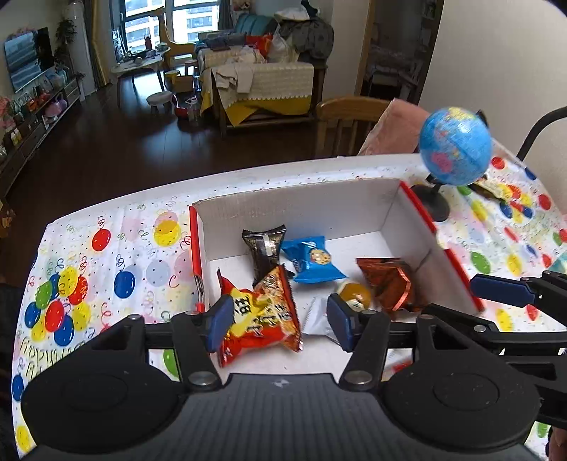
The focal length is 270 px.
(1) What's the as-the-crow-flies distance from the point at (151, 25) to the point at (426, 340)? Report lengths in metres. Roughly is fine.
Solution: 4.97
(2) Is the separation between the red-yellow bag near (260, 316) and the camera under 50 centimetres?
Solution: Yes.
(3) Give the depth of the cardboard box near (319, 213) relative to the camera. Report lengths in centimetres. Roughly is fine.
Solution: 35
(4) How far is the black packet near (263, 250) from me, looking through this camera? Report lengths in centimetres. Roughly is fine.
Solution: 33
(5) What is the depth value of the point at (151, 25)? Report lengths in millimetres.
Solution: 2908
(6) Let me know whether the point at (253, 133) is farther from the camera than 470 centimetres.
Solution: No.
